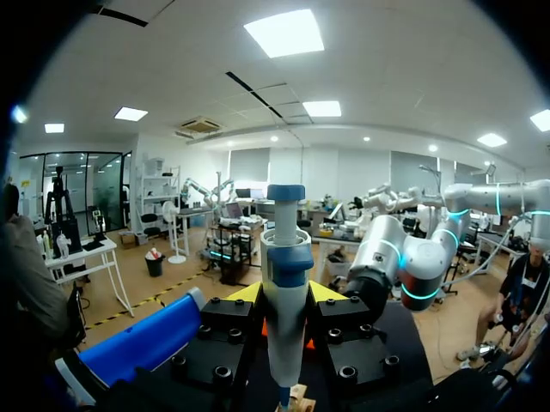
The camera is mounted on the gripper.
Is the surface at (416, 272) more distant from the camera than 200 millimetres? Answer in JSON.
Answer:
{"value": true}
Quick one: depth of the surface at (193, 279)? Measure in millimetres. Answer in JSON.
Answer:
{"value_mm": 2092}
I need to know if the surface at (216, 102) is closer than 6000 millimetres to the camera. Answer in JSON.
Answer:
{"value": true}
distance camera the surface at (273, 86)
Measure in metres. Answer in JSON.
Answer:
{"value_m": 2.047}
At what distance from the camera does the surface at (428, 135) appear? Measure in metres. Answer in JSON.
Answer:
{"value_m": 2.641}
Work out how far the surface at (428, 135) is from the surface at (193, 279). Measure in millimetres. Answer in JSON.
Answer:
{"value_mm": 4935}
